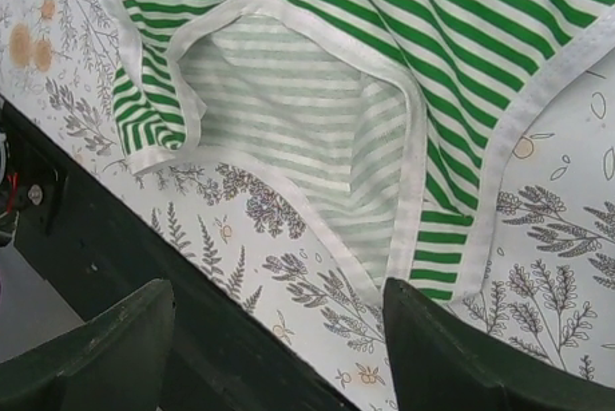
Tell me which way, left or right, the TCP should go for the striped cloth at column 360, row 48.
Right
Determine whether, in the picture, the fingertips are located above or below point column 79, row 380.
Above
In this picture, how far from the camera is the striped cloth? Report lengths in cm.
24.6 cm
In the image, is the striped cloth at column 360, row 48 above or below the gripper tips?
Above
